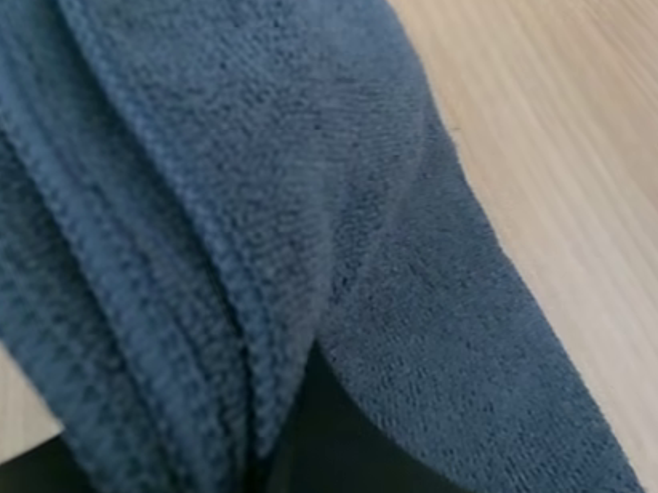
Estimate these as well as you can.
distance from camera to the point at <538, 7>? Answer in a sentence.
The point at <538, 7> lies at roughly 0.262 meters from the camera.

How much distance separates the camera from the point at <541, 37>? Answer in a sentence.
The point at <541, 37> has a depth from the camera of 0.256 meters.

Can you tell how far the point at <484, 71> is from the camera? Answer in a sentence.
The picture puts the point at <484, 71> at a depth of 0.245 meters.

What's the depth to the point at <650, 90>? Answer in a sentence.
Looking through the camera, the point at <650, 90> is about 0.258 meters away.

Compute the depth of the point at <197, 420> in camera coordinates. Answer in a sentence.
In this image, the depth of the point at <197, 420> is roughly 0.079 meters.

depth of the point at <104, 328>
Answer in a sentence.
In this image, the depth of the point at <104, 328> is roughly 0.079 meters.

